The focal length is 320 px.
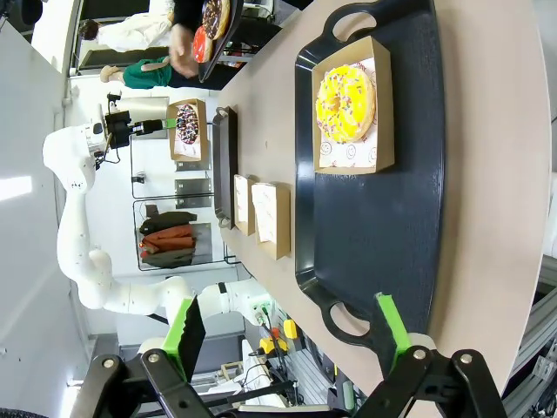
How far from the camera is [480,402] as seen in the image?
0.221 feet

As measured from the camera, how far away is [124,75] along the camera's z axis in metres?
2.45

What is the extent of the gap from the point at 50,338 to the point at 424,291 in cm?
366.3

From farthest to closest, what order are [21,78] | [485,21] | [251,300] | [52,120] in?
1. [52,120]
2. [21,78]
3. [251,300]
4. [485,21]

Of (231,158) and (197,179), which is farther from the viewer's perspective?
(197,179)

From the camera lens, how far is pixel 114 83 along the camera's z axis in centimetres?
382.4

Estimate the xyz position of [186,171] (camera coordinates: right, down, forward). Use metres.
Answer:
(-1.331, -0.657, 4.384)

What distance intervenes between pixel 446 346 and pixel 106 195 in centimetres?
447.9

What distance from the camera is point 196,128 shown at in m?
0.66

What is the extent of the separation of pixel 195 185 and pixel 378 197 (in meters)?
4.32

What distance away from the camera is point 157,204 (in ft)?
13.83

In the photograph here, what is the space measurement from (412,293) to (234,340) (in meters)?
5.09

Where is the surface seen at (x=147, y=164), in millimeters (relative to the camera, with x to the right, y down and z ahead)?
(-1843, -737, 4125)

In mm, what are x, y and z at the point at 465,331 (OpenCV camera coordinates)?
(171, 105, 243)

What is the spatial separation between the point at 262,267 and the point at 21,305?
8.948 ft

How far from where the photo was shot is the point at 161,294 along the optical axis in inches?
42.21

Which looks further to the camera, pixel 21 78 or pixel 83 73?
pixel 83 73

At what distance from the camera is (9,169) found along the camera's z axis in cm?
210.7

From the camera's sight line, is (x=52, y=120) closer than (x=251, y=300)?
No

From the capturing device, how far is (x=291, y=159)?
581 millimetres

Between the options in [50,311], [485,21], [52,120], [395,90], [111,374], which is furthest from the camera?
[52,120]

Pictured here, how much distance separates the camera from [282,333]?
3.533 feet

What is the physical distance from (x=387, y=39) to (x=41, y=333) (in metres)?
3.53
